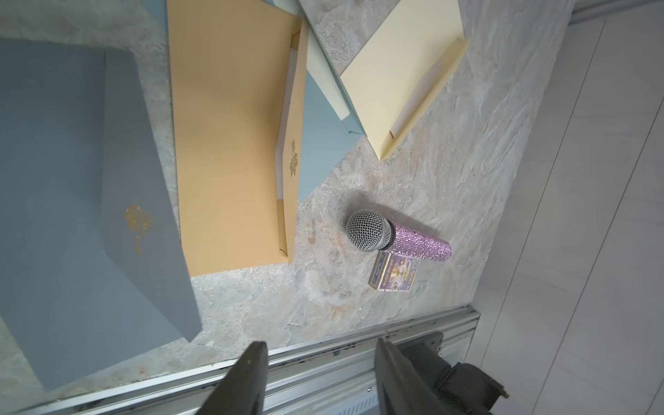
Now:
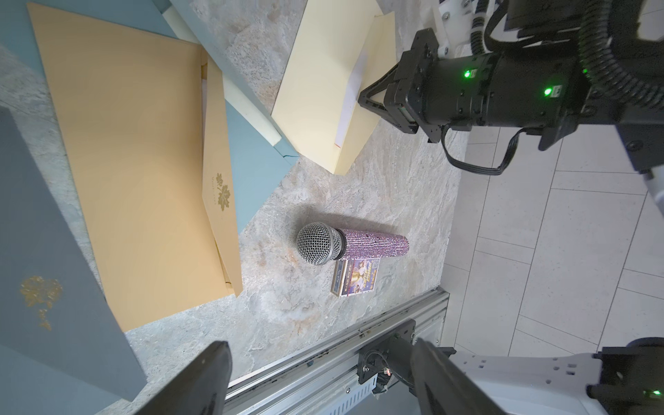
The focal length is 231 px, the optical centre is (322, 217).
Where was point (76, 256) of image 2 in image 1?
[163, 198]
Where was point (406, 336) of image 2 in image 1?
[433, 347]
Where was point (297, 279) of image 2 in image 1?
[340, 264]
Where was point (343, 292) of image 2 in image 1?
[382, 286]
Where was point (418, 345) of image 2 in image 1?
on the gripper
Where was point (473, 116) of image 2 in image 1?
moved
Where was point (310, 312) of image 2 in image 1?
[346, 300]
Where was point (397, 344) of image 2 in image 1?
[423, 354]
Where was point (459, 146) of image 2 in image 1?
[513, 159]
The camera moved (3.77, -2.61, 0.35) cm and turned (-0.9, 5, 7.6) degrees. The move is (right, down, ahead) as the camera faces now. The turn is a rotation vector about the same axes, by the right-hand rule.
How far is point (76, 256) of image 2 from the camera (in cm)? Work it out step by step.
Same point in image 1: (163, 198)
Lens distortion: small
Without the rotation = (163, 198) rotated by (0.9, -5, -7.6) degrees = (130, 217)
Disparity in x = 130 - 76 = 54 px
Pixels from centre = 130 - 322 = -192 px
Depth = (focal length * move right - pixels from centre * move ahead) / disparity = (231 * 3.77 - (-192) * 0.35) / 54 = (870.87 - (-67.2)) / 54 = 938.07 / 54 = 17.4 cm
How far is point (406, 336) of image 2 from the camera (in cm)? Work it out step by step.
Same point in image 1: (433, 347)
Lens distortion: small, but non-square pixels can throw off triangulation
Estimated depth: about 53.4 cm
